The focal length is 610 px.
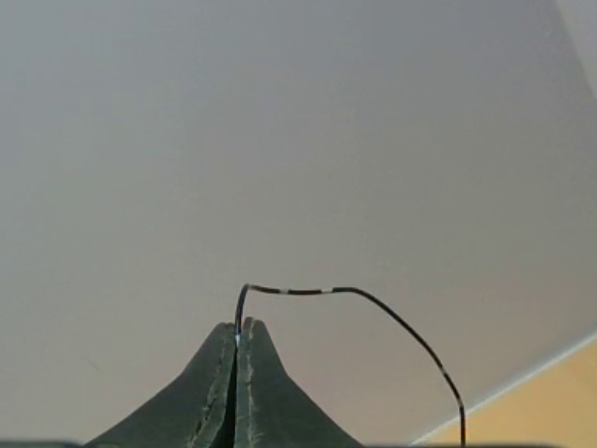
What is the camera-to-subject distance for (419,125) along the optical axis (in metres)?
0.523

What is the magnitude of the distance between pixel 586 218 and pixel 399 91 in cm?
23.9

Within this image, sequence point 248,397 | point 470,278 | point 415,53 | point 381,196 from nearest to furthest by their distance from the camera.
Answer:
point 248,397 < point 415,53 < point 381,196 < point 470,278

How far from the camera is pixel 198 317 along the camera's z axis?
577 mm

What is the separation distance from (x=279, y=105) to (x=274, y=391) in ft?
1.348

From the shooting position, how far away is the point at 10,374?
0.568 m

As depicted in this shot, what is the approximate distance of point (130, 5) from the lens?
430 millimetres

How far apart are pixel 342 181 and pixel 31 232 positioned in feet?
0.872

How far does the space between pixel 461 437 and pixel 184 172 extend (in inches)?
17.06

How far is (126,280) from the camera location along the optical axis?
0.542 meters

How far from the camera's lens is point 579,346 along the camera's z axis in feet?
2.229

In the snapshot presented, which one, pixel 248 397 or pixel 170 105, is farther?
pixel 170 105

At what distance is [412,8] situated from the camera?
0.474 meters

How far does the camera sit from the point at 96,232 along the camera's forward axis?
51.0cm

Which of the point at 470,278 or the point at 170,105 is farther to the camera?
the point at 470,278

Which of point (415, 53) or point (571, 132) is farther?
point (571, 132)

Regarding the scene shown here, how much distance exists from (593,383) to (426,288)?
0.703ft

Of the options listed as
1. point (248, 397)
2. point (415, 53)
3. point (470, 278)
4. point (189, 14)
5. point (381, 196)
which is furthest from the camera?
point (470, 278)

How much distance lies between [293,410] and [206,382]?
1.8 cm

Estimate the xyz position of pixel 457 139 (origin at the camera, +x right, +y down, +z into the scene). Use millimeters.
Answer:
(135, -72, 536)

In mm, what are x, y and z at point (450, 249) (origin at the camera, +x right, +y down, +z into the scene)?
(144, 25, 590)

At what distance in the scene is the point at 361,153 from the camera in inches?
20.70

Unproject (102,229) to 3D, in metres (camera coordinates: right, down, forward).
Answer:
(-0.166, 0.005, 0.510)
